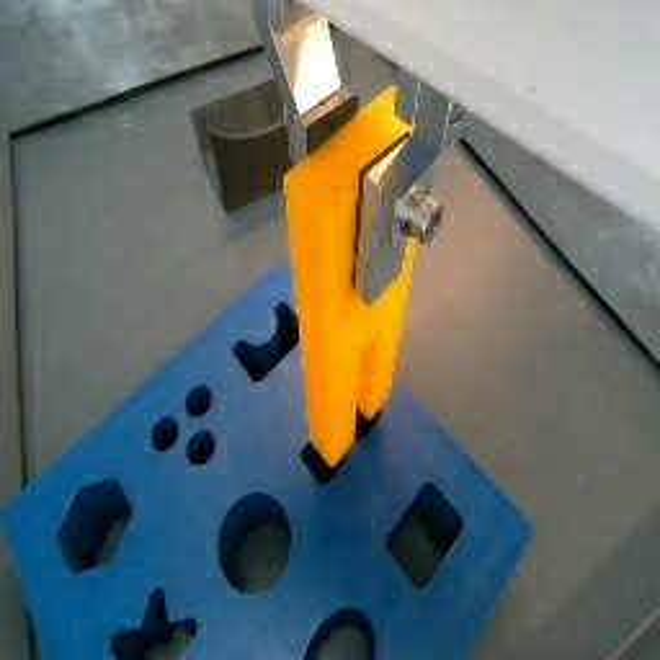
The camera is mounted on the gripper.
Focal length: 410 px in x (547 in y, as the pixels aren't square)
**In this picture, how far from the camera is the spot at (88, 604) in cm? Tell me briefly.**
Close to 22.0cm.

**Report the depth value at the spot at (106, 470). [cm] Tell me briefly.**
It's roughly 25.5cm from the lens.

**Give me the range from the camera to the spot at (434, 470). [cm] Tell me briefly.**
25.1cm from the camera.

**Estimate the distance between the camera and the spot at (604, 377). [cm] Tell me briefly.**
Close to 33.5cm.

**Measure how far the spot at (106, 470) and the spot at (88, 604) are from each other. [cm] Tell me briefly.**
It comes to 5.9cm.

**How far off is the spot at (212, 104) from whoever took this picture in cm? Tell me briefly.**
About 46.6cm from the camera.

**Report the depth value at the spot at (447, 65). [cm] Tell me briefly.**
Its depth is about 7.4cm.

